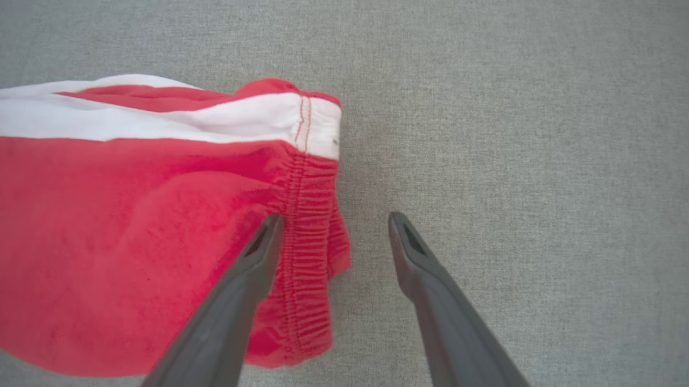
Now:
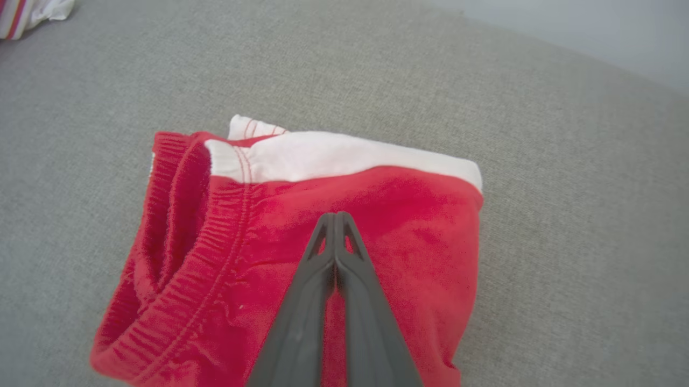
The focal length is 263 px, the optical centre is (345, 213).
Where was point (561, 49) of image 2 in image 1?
out of view
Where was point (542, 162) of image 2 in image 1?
[247, 16]
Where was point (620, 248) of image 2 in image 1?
[328, 66]
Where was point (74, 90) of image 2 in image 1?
out of view
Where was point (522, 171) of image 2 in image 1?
[229, 33]
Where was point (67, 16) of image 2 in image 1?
out of view
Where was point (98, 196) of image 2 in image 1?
out of view
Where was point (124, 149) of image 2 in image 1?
out of view
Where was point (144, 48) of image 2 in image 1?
out of view
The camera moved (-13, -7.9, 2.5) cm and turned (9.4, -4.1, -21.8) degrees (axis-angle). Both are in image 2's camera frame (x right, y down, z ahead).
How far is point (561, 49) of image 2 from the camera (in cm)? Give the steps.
In image 1: out of view, so can't triangulate
Estimated depth: about 20.0 cm
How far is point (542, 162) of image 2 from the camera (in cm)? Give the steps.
In image 1: (247, 16)
Lens distortion: small
With the camera's turn undone = (247, 16) rotated by (-9.4, 4.1, 21.8) degrees = (339, 62)
Parallax in x = 339 - 542 = -203 px
Pixels from centre = 339 - 345 = -6 px
Depth = (focal length * move right - pixels from centre * move ahead) / parallax = (263 * (-13) - (-6) * 2.5) / (-203) = (-3419 - (-15)) / (-203) = -3404 / (-203) = 16.8 cm
